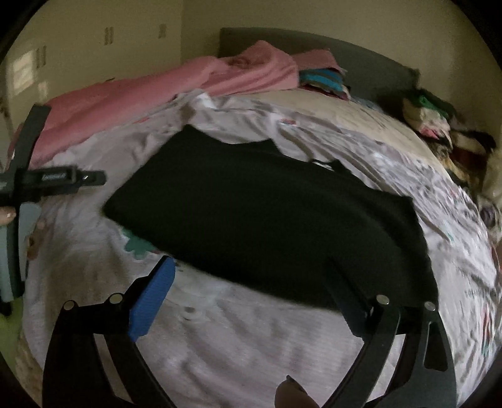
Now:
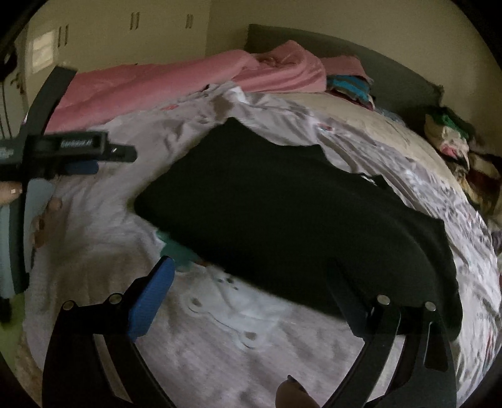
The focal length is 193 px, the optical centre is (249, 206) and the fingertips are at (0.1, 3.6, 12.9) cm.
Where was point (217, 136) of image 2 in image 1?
[174, 143]
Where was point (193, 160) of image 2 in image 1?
[154, 166]
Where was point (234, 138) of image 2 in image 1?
[189, 143]
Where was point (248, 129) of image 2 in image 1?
[203, 133]
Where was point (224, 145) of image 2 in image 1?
[179, 150]
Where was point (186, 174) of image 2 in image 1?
[145, 179]
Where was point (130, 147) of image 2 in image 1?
[99, 171]
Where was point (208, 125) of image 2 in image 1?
[168, 134]
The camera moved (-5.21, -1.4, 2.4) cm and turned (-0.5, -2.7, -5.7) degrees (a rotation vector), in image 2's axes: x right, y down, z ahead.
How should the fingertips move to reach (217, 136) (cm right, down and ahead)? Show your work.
Match in image 1: (174, 143)
Lens distortion: too large to triangulate
Depth ~ 27.8 cm
Right of the camera ~ -4.9 cm
Down from the camera ~ -10.6 cm
Offset = (right, down, depth) - fingertips = (-4.9, -10.6, 27.8) - (0.1, 3.6, 12.9) = (-5.0, -14.2, 14.9) cm
Is that point where the fingertips would close? no
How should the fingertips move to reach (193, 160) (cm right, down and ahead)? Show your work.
Match in image 1: (154, 166)
Lens distortion: too large to triangulate
Depth ~ 23.6 cm
Right of the camera ~ -7.2 cm
Down from the camera ~ -5.9 cm
Offset = (right, down, depth) - fingertips = (-7.2, -5.9, 23.6) - (0.1, 3.6, 12.9) = (-7.3, -9.5, 10.7) cm
Is that point where the fingertips would close? no
